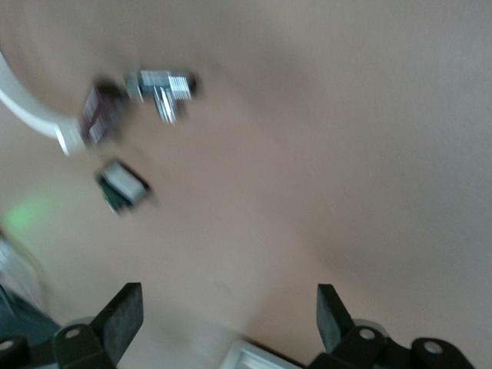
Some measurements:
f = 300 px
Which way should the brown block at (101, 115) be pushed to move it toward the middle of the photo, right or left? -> right
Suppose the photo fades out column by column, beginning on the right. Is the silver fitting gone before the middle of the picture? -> no
